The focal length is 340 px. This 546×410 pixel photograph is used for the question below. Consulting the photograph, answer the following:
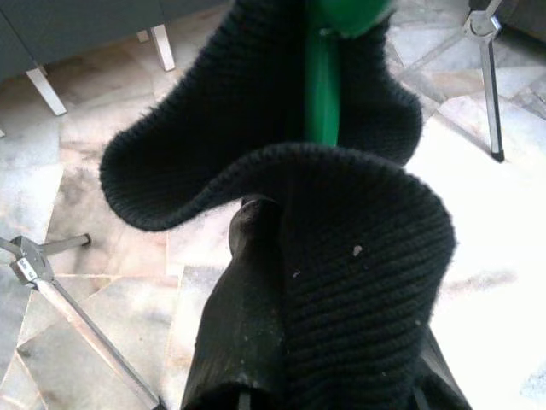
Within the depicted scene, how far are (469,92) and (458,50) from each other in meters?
0.240

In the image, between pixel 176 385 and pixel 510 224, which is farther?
pixel 510 224

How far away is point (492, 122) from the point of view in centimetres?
94.7

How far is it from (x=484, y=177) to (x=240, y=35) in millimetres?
1054

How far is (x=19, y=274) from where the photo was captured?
1.477 ft

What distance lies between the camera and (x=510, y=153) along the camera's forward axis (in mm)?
986

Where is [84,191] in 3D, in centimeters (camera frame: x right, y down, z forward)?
(-51.3, -4.3, 91.5)

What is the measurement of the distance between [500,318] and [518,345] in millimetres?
58

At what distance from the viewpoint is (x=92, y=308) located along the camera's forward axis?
742mm

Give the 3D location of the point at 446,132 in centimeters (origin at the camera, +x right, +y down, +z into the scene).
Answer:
(51.8, -22.6, 102.8)

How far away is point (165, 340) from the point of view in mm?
704

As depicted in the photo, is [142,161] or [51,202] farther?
[51,202]

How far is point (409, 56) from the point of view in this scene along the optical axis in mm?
1245

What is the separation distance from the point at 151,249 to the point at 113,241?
4.01 inches

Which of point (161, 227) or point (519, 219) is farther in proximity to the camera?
point (519, 219)

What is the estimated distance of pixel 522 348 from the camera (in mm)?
705

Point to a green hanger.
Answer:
(323, 82)

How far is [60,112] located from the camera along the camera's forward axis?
108.1 cm
